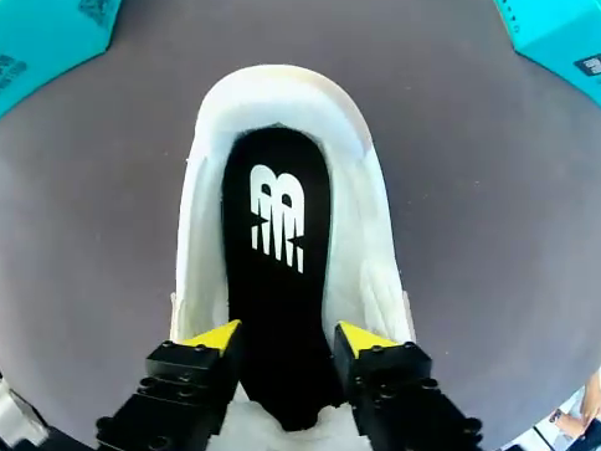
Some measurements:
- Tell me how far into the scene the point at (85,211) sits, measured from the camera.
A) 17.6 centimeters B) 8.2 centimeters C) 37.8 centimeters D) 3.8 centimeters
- A
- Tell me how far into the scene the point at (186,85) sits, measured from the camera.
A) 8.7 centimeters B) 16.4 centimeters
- B
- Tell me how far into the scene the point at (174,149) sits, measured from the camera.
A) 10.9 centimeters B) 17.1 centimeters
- B
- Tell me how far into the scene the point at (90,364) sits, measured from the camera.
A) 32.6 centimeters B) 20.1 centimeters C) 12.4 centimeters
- B
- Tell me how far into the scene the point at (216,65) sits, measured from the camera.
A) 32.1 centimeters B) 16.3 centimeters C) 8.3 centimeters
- B
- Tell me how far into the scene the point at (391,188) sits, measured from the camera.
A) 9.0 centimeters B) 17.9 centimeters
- B
